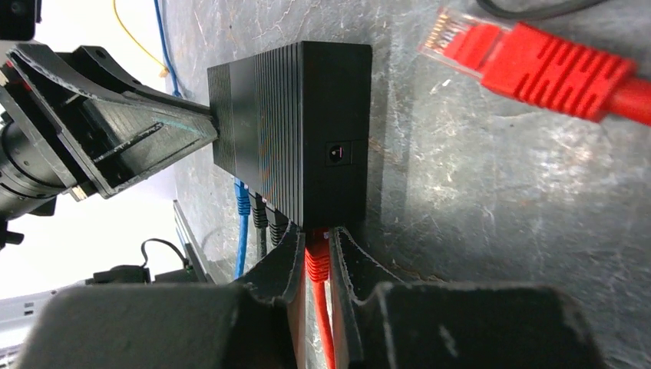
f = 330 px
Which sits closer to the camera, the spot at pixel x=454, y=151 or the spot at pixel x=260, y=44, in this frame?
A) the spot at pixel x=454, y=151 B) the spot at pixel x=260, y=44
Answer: A)
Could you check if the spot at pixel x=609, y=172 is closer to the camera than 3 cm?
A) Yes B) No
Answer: B)
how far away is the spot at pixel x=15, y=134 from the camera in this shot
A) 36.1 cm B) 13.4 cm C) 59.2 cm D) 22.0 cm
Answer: D)
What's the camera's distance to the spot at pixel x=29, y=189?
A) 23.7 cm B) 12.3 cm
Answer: A)
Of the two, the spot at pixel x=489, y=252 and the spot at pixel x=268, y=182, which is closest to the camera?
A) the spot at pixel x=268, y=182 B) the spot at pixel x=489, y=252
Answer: B)
